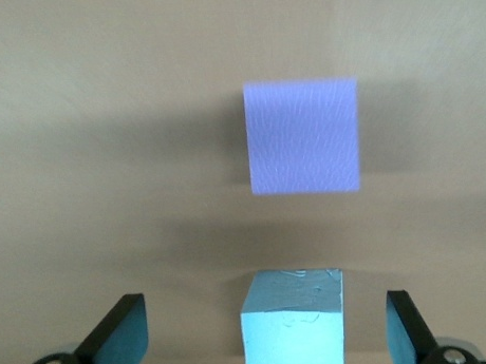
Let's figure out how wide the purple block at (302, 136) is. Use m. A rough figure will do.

0.06

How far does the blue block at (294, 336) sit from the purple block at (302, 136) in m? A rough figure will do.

0.11

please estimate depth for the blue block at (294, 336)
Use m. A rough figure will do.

0.23

